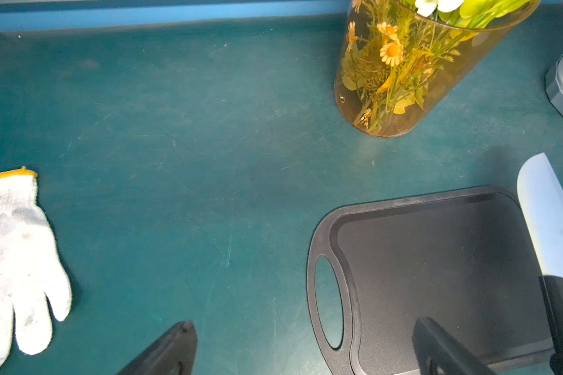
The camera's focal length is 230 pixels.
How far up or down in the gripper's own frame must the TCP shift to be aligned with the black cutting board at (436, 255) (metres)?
Down: 0.110 m.
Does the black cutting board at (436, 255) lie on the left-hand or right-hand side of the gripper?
Right.
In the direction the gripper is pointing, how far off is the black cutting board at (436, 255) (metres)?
0.157 m.
